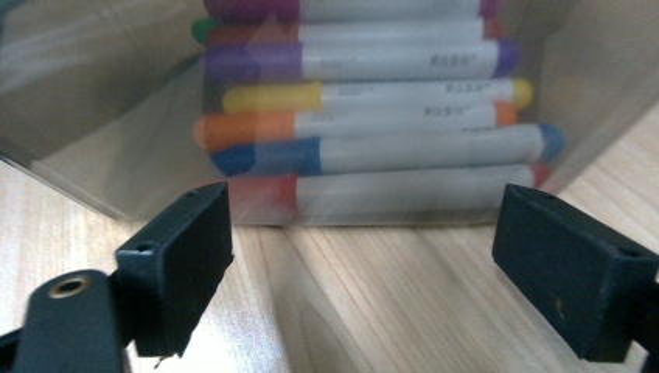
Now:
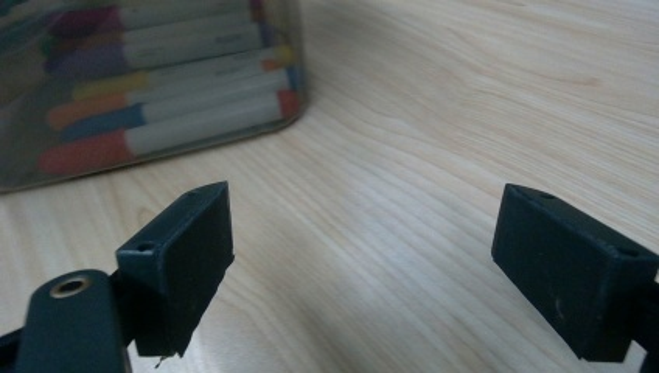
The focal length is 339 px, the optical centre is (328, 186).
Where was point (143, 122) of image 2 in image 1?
[320, 167]
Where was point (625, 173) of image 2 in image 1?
out of view
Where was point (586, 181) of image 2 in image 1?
out of view
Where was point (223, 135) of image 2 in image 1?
[427, 210]
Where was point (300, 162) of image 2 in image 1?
hidden
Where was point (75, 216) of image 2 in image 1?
hidden
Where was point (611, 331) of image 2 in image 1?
on the gripper
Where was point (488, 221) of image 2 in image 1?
out of view
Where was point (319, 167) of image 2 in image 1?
hidden
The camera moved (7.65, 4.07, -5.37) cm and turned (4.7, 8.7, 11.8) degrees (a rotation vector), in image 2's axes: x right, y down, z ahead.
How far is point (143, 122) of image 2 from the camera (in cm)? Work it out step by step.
In image 1: (320, 167)
Lens distortion: small
Corrected for the turn = (320, 167) rotated by (-4.7, -8.7, -11.8) degrees = (267, 202)
Parallax in x = 267 - 143 = 124 px
Pixels from centre = 267 - 328 = -61 px
Depth = (focal length × move right - pixels from centre × move ahead) / parallax = (339 × 7.65 - (-61) × (-5.37)) / 124 = (2593.35 - 327.57) / 124 = 2265.78 / 124 = 18.3 cm
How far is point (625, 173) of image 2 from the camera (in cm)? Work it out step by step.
In image 1: out of view, so can't triangulate
Depth ≈ 14.8 cm
